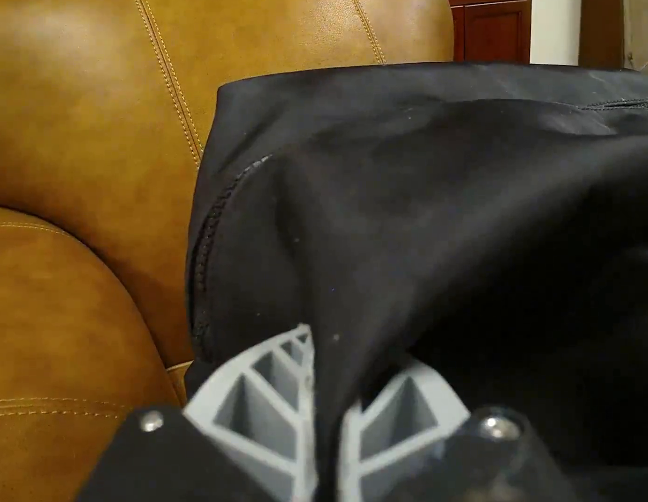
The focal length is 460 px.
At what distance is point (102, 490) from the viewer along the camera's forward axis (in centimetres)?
6.5

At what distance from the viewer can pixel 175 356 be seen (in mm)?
508

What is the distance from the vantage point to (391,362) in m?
0.099

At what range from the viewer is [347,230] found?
0.396 ft

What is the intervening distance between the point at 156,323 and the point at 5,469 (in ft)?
1.021

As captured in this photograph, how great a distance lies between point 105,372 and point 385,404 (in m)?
0.255

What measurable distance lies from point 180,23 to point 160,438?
0.530 m

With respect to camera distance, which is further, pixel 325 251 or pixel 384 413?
pixel 325 251

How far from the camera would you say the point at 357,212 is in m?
0.123

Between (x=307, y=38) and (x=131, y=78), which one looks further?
(x=307, y=38)

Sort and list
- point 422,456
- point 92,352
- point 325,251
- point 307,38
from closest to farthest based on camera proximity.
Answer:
point 422,456 < point 325,251 < point 92,352 < point 307,38

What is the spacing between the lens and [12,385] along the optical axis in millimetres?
237

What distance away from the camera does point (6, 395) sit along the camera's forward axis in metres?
0.229

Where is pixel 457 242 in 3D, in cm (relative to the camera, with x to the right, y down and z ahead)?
(3.1, -0.2, 10.5)

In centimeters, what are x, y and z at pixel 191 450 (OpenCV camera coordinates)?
(-2.2, 3.3, 7.4)

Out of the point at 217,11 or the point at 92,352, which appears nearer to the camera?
the point at 92,352

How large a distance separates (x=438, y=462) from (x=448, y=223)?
0.056 meters

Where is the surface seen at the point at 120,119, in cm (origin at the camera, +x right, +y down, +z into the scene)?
(-21.7, -13.8, 46.3)

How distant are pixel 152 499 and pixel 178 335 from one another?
464 millimetres

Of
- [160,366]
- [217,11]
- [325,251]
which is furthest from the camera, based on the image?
[217,11]

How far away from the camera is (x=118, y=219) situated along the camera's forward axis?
0.472m

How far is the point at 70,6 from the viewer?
456 millimetres

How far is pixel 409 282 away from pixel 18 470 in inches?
7.99
